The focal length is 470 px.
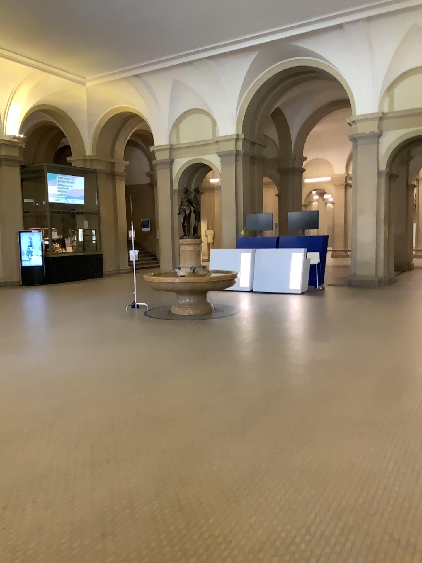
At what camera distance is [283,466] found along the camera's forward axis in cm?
317

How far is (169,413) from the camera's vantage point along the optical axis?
4109 millimetres

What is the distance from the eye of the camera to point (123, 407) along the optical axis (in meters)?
4.28

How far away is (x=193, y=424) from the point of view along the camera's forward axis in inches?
152

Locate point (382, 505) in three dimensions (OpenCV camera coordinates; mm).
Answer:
(993, 1327, 2689)

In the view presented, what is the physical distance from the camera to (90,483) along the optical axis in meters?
2.99

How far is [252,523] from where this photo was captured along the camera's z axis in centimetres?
255

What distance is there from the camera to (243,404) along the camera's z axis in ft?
14.0

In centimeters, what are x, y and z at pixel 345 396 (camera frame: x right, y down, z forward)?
(127, 114, 441)

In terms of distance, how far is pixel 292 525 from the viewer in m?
2.53

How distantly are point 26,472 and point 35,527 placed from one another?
66 cm

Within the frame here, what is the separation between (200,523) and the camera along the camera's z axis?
256cm

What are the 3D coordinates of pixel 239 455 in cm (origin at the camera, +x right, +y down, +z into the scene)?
(21, 129, 334)

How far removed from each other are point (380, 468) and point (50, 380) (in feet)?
11.2
